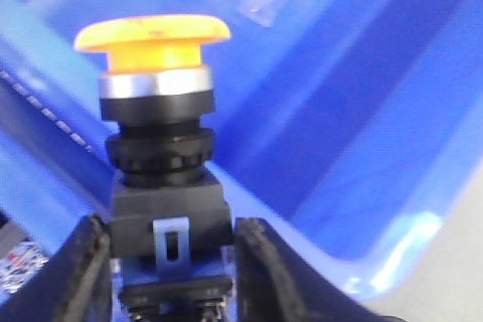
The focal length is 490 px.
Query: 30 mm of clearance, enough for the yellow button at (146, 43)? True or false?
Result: True.
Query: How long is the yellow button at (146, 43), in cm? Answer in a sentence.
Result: Taking its longest dimension, the yellow button at (146, 43) measures about 3.8 cm.
